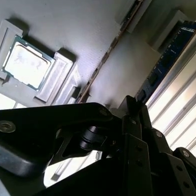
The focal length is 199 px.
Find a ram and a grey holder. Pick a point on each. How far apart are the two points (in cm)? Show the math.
Ram: at (169, 58), depth: about 13.2 cm
Grey holder: at (61, 71), depth: about 18.3 cm
Gap in the image plane: about 8.8 cm
Depth gap = 18.3 - 13.2 = 5.1 cm
Straight-line distance = sqrt(gap in the image plane^2 + depth gap^2) = sqrt(8.8^2 + 5.1^2) = 10.2 cm
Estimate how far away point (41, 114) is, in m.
0.088
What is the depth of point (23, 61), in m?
0.176
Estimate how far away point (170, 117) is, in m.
0.229
